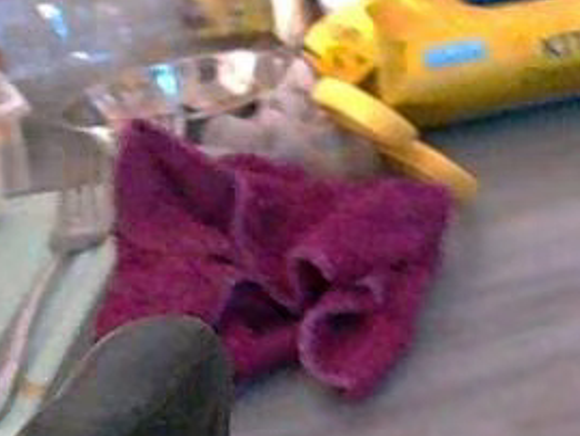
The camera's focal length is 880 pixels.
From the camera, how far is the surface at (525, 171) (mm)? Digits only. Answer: 357
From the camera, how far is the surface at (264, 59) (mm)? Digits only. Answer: 503
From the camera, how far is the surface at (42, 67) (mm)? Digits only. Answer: 647
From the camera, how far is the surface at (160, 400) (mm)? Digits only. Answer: 80
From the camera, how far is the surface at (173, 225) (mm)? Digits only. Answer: 288
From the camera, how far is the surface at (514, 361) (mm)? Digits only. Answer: 238
